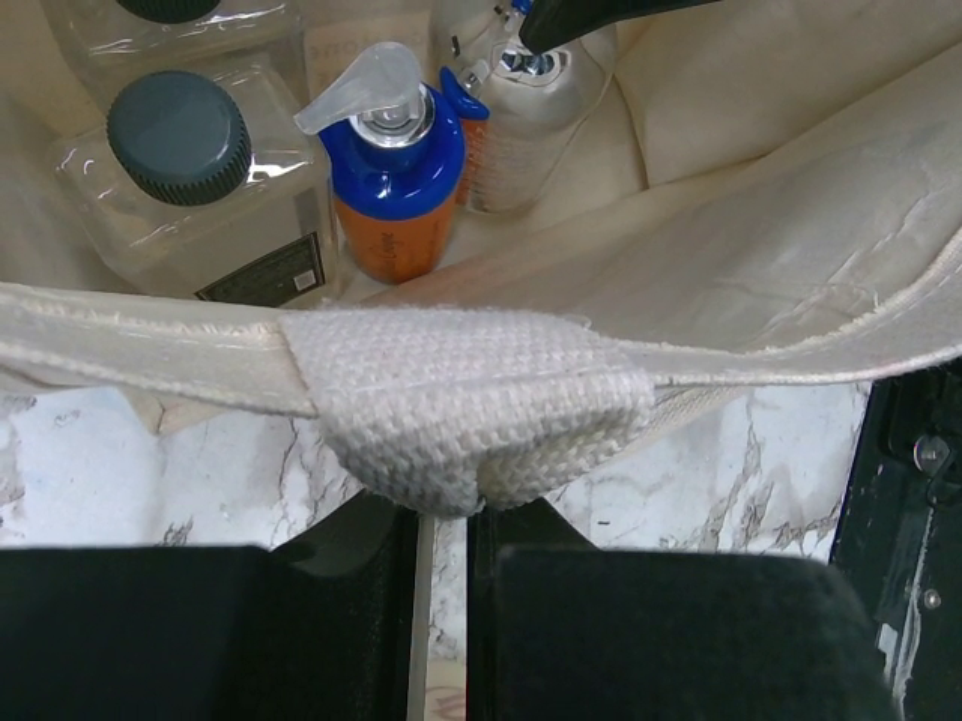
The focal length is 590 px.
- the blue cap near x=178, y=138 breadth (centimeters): 3.5
